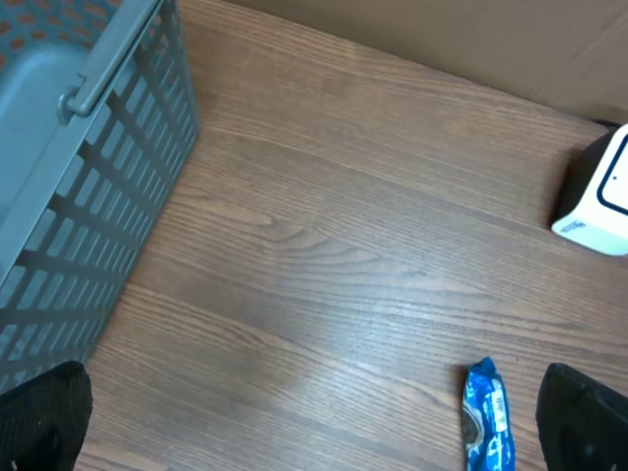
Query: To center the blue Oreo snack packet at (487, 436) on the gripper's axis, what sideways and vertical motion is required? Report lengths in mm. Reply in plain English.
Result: In the end effector's frame, pointing the fingers straight at the blue Oreo snack packet at (487, 436) calls for a shift of 180mm to the right and 296mm down.
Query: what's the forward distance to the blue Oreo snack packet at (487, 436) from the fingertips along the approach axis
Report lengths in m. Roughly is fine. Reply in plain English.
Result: The along-axis distance from the fingertips to the blue Oreo snack packet at (487, 436) works out to 0.22m.
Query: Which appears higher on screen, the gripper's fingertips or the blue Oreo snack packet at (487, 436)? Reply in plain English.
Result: In the frame, the gripper's fingertips appear higher than the blue Oreo snack packet at (487, 436).
